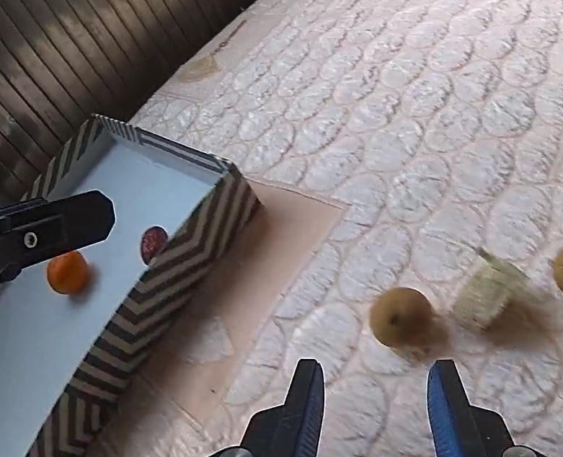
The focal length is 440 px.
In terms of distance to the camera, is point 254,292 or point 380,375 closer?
point 380,375

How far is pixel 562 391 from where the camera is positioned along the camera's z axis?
135 mm

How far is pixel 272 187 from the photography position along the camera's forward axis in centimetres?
26.8

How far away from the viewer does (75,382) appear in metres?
0.200

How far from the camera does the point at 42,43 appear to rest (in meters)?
0.428

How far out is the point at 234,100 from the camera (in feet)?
1.149

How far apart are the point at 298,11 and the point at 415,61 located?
0.594 ft

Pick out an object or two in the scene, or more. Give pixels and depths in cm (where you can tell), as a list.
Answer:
- striped-rim box (163, 287): 22.6 cm
- orange tangerine (67, 273): 27.8 cm
- dark slatted wall (4, 39)
- brown longan (401, 316): 16.3 cm

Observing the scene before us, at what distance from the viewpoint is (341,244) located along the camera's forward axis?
222 millimetres

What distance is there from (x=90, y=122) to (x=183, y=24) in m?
0.260

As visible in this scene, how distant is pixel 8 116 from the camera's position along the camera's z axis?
42.3cm

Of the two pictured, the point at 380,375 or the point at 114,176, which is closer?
the point at 380,375

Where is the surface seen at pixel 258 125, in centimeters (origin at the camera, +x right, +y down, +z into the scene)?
(-1.8, -7.3, 31.3)

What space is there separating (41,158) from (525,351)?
0.515 metres

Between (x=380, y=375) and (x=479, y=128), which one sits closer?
(x=380, y=375)

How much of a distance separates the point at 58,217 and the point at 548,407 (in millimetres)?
190

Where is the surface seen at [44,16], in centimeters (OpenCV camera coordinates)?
(-28.4, -24.2, 41.8)

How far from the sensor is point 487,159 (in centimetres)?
21.1
